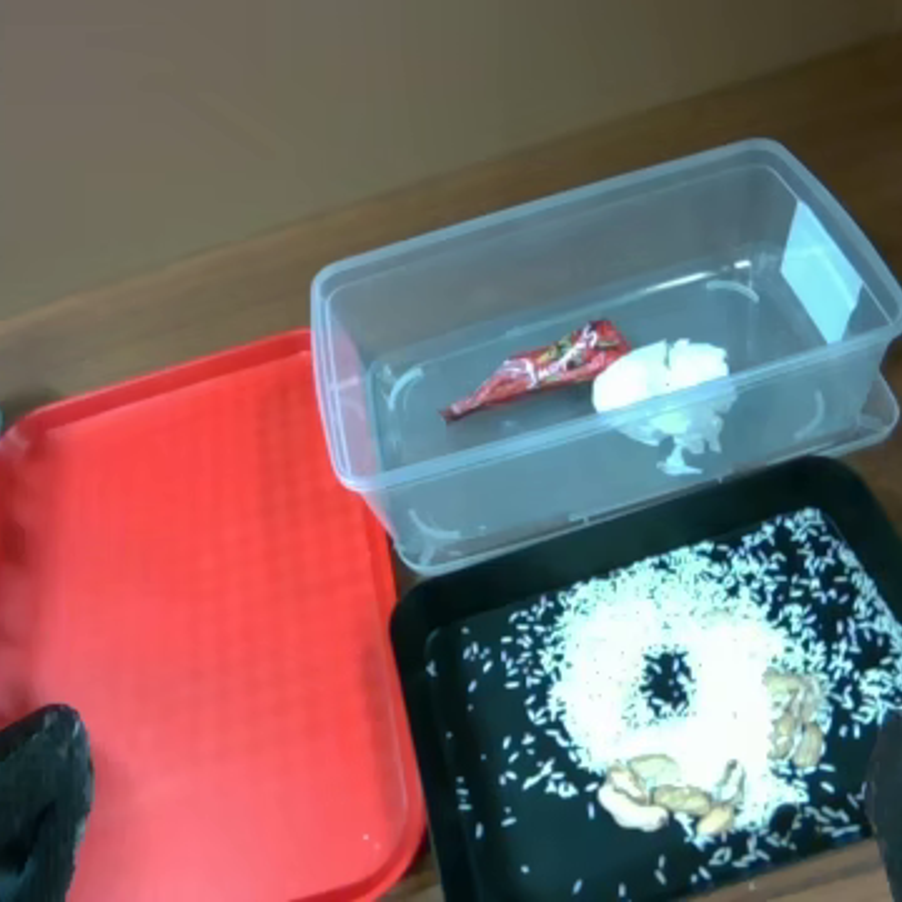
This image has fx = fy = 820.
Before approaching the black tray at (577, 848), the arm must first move 0.047m to the right and 0.267m down.
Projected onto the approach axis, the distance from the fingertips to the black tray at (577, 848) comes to 0.205m.
